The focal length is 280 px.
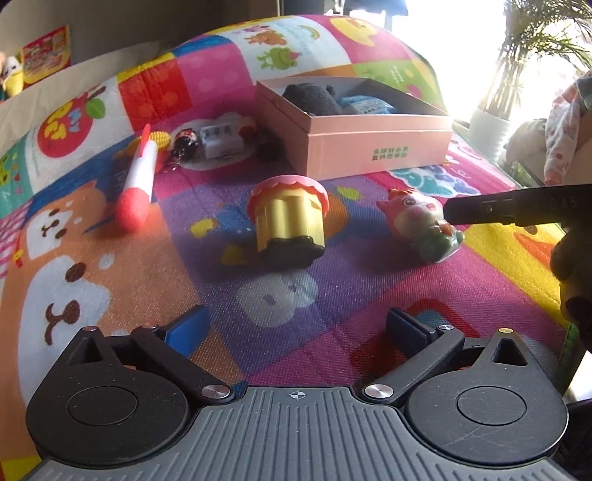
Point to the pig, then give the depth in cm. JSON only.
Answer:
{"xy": [422, 229], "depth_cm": 17.6}

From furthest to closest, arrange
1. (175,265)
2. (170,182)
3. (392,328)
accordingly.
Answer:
1. (170,182)
2. (175,265)
3. (392,328)

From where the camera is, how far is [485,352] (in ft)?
0.238

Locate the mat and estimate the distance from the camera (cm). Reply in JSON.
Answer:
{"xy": [370, 289], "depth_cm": 17.4}

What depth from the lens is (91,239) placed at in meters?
0.204

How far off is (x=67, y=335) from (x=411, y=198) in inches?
10.34

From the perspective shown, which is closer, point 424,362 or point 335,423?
point 335,423

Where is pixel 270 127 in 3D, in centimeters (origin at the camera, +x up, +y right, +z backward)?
(14.6, -3.3, -32.3)

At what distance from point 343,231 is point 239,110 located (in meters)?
0.289

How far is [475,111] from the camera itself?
1334mm

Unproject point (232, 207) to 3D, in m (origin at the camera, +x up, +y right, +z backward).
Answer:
(0.032, -0.057, -0.238)

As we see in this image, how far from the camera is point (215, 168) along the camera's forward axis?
0.292 metres

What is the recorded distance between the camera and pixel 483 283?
0.573 feet

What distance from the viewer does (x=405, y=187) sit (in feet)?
0.887

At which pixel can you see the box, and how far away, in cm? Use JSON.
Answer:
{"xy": [374, 146], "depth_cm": 26.3}

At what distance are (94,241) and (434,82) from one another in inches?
27.72

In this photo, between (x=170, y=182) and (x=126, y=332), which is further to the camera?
(x=170, y=182)

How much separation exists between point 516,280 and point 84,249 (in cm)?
37.2

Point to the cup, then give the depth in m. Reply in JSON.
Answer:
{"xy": [288, 218], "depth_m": 0.163}

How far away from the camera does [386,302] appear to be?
0.166m

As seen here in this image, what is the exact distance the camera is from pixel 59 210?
242mm
